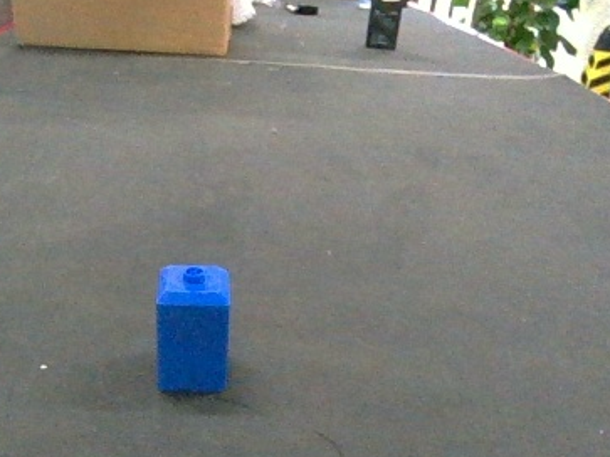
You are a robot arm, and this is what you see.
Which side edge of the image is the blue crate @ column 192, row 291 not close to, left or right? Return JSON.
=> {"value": "right"}
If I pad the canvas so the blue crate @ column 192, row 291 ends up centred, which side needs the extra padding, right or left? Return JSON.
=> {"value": "left"}
